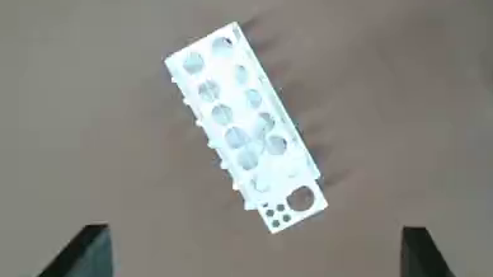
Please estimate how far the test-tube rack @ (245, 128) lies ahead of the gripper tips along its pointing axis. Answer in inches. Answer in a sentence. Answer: Only counting the approach direction, the test-tube rack @ (245, 128) is forward of the fingertip plane by 14.2in.
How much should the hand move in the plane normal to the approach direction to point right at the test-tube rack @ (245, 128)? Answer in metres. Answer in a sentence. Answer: The alignment correction needed for the test-tube rack @ (245, 128) in the end effector's frame is 0.040m to the left and 0.053m down.
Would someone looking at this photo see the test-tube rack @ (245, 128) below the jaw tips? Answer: No.
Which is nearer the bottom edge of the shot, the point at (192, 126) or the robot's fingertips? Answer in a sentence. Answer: The robot's fingertips are nearer the bottom of the shot than the point at (192, 126).
